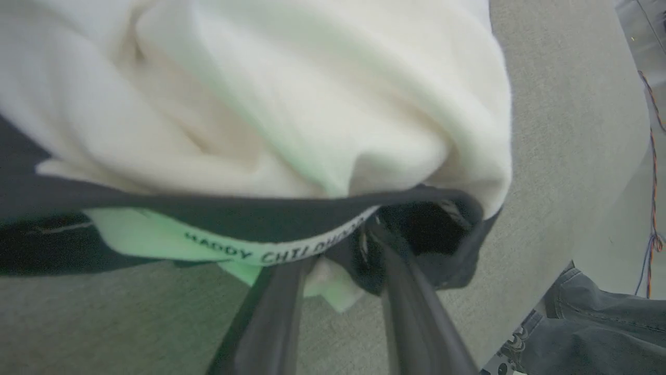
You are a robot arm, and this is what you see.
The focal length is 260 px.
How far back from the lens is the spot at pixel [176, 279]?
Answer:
Approximately 0.099 meters
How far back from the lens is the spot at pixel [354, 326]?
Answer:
Approximately 0.127 meters
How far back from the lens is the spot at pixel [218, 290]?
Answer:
Approximately 0.104 meters
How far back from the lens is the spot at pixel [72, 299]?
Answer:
Approximately 0.086 meters
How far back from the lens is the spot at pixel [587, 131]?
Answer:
Approximately 0.239 meters
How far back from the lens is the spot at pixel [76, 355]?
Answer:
Approximately 0.085 meters
